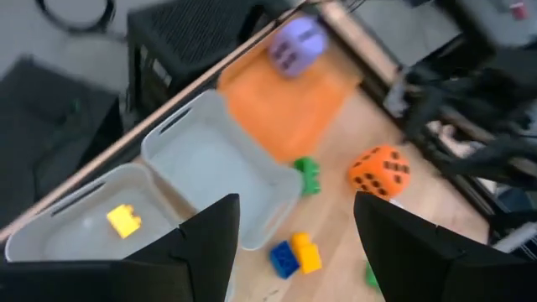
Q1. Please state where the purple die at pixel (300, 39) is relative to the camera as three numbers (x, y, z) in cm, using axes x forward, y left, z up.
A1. [48.7, -5.4, 20.7]

